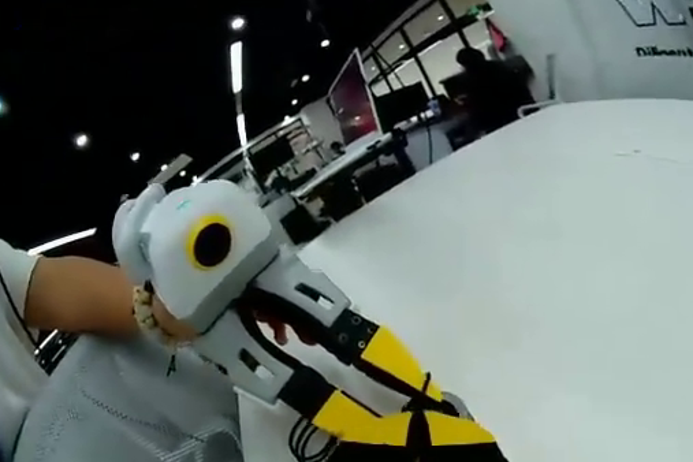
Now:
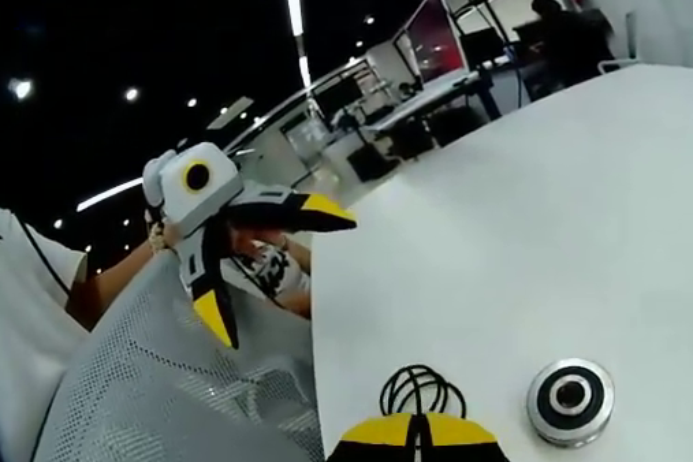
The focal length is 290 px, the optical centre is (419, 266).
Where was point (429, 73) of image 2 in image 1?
[350, 135]
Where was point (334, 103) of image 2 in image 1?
[267, 164]
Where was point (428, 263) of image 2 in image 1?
hidden
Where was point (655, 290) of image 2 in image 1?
[530, 320]
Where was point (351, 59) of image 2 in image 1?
[287, 117]
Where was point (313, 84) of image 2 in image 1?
[249, 142]
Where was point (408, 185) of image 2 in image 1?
[327, 248]
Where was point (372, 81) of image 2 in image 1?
[305, 140]
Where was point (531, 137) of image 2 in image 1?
[435, 193]
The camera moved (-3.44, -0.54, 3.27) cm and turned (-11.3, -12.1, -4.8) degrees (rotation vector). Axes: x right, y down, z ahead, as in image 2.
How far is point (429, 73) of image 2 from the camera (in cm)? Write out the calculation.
Match in image 1: (350, 135)
Lens distortion: too large to triangulate
Estimated depth ≈ 65.8 cm
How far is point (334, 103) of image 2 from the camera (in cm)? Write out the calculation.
Match in image 1: (267, 164)
Lens distortion: too large to triangulate
Estimated depth ≈ 259.0 cm
